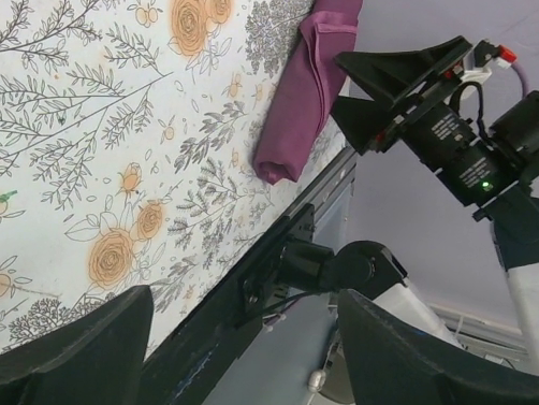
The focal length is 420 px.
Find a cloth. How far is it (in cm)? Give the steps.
Position in the image: (311, 82)
Edge pixels: (284, 72), (338, 92)
Size in the image = √((338 - 284)² + (92 - 72)²) = 58 px
Physical size ≈ 6.2 cm
Depth = focal length · physical size / size in the image = 420 · 6.2 / 58 = 44.9 cm
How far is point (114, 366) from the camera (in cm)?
10.9
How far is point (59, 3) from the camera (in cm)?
20.5
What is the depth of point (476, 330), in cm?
78.4
